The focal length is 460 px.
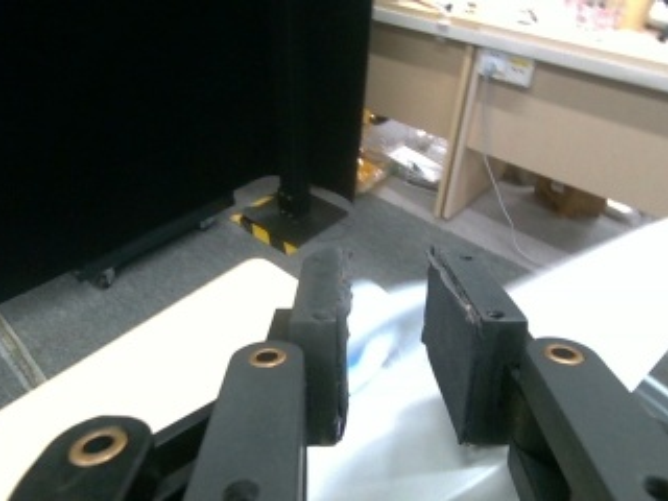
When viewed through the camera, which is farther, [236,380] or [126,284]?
[126,284]

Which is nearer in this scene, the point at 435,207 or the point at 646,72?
the point at 646,72

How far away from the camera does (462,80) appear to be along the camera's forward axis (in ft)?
4.813

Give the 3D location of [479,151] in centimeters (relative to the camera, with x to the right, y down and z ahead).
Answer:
(51.9, -35.4, 160.3)

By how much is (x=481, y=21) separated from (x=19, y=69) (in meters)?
1.218

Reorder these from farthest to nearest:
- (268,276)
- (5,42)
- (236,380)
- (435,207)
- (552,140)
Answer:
(435,207) > (552,140) > (5,42) > (268,276) > (236,380)

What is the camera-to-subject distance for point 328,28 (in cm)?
125.3

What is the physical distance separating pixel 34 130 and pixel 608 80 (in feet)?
4.782

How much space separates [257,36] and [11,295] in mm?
1009

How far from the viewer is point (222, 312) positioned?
22.08 inches

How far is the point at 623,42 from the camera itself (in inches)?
47.42

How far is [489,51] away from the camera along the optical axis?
4.465 feet

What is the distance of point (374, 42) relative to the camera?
1.644 metres

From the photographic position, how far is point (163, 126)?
1287 mm

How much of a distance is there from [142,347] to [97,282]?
1070 millimetres

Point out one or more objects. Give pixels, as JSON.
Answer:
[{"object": "white lid", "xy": [625, 293]}]

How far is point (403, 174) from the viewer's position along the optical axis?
2038 millimetres

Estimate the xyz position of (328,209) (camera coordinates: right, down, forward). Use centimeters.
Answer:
(-1.9, -16.2, 180.5)
